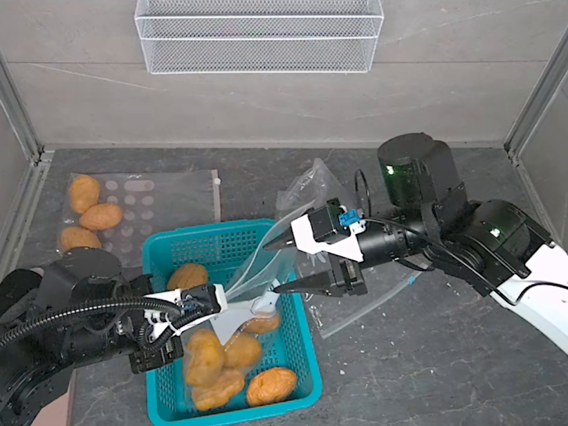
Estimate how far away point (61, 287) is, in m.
0.449
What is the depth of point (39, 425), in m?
0.806
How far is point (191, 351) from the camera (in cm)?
80.4
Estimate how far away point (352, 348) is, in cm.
91.7
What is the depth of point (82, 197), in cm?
107.1
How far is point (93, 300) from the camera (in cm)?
47.0
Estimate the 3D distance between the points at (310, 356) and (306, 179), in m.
0.366
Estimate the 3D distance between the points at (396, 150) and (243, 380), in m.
0.501
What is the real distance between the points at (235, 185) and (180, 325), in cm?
67.9
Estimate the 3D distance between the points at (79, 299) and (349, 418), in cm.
57.1
